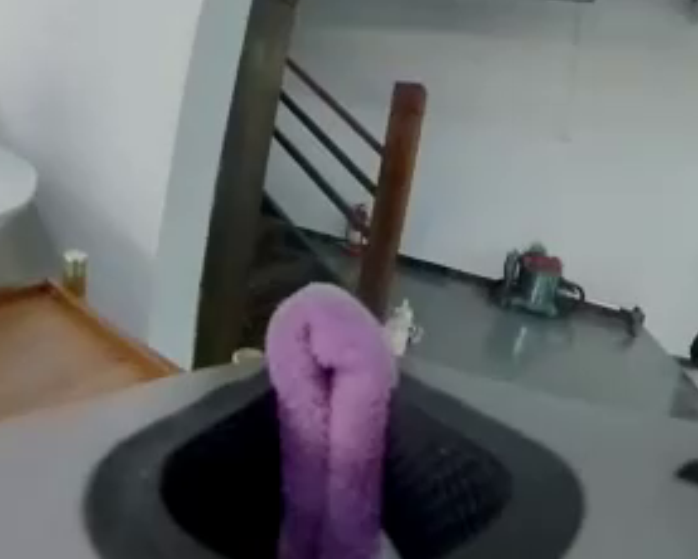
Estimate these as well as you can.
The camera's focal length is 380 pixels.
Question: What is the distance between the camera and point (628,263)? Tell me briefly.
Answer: Looks like 2.56 meters.

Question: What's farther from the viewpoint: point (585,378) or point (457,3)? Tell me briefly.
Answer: Point (457,3).

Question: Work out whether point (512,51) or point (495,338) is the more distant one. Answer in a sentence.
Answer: Point (512,51) is more distant.

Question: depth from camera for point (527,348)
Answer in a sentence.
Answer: The camera is 2.01 meters from point (527,348).

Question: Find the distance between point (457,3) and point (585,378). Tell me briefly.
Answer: Looks like 2.75 meters.

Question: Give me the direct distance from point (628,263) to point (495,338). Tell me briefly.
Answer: Close to 1.43 meters.

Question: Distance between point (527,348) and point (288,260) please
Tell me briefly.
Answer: About 1.34 meters apart.

